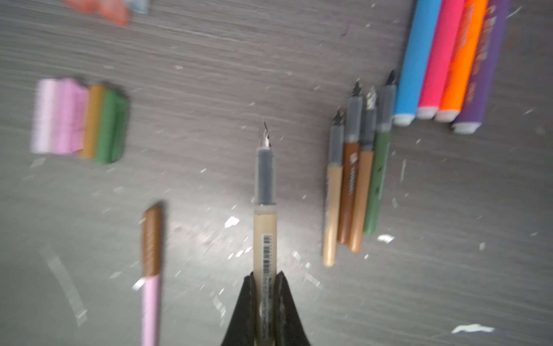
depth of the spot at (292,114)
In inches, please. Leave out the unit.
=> 6.4
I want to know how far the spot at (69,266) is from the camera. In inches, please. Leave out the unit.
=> 7.3
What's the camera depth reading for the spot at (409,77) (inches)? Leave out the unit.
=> 5.7
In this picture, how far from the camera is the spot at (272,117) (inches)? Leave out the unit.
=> 6.5
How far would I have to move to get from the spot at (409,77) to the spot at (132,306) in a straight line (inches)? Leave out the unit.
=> 11.9
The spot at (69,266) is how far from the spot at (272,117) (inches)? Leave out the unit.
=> 9.1
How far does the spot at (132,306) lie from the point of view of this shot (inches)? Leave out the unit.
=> 7.3
